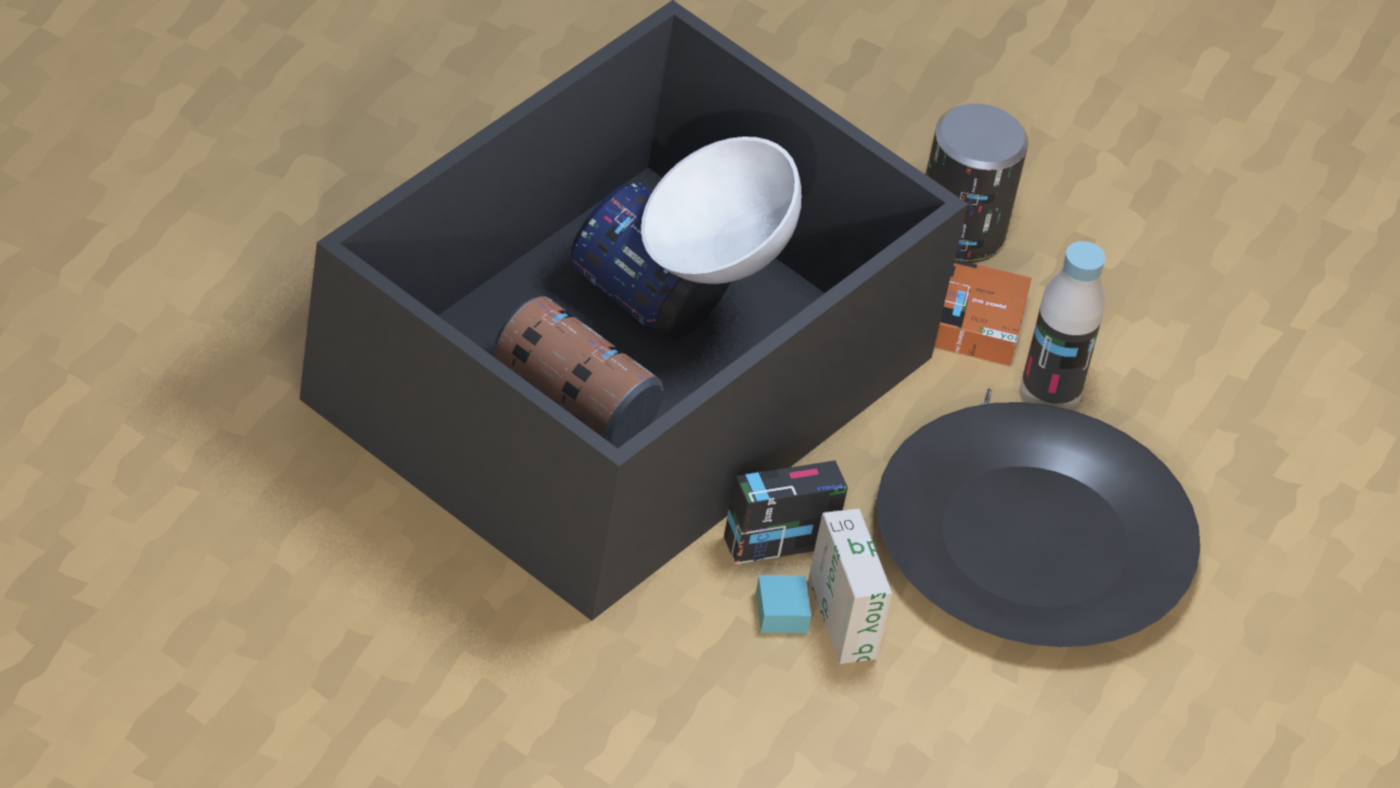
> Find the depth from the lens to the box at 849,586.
3.87 metres.
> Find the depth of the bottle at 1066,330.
4.05 metres.
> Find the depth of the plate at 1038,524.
4.03 metres.
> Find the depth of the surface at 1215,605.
4.00 metres.
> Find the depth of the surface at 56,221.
4.12 metres.
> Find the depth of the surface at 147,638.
3.84 metres.
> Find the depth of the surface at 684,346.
4.11 metres.
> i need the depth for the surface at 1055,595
3.98 metres.
